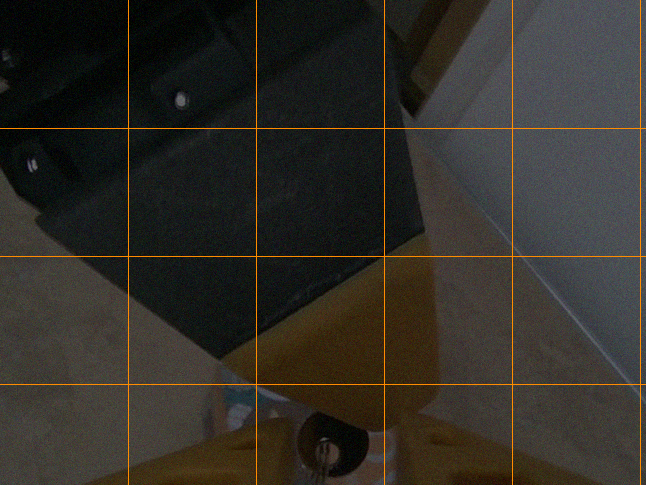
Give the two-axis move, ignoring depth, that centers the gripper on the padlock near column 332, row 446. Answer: 0.3 centimeters left and 0.9 centimeters down in the gripper's own frame.
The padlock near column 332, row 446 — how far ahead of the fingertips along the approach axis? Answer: 0.7 centimeters.
